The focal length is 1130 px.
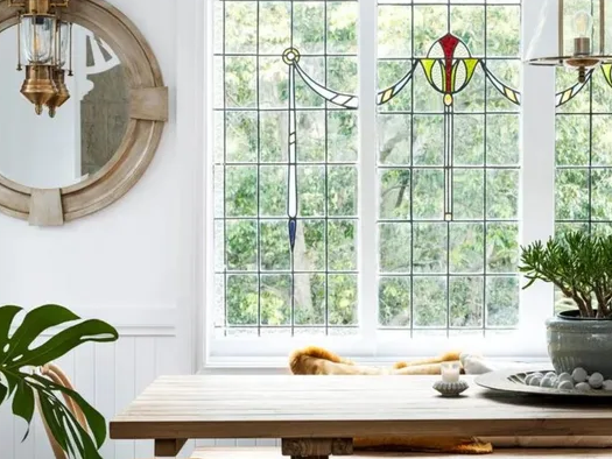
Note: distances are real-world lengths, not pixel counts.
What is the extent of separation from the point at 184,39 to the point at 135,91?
0.28m

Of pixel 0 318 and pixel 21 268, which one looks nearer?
pixel 0 318

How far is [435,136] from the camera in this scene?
4.66 meters

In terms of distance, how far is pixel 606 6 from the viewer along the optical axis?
2.90 metres

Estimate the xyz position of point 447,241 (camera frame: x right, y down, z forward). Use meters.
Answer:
(0.58, 0.05, 4.66)

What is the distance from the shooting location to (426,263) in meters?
4.67

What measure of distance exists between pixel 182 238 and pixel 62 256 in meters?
0.50

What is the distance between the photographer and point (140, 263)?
4.50m

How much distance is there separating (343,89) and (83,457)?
3021 mm

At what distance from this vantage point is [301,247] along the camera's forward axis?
4662 millimetres

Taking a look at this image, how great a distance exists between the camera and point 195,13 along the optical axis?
444 centimetres

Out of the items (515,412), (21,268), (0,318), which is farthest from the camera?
(21,268)

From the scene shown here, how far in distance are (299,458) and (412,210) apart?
1.92m

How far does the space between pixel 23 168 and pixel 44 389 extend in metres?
2.76

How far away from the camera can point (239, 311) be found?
4.66 metres

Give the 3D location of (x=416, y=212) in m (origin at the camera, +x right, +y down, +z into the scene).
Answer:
(0.46, -0.07, 4.66)

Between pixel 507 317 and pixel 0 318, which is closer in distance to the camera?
pixel 0 318

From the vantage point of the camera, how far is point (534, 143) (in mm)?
4630

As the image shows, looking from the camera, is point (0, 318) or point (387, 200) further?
point (387, 200)

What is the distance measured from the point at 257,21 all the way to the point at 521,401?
2.21m

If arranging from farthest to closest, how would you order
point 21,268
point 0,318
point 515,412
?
point 21,268, point 515,412, point 0,318

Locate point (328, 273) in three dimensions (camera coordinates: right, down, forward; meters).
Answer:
(0.09, 0.18, 4.66)

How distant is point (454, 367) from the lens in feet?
10.3
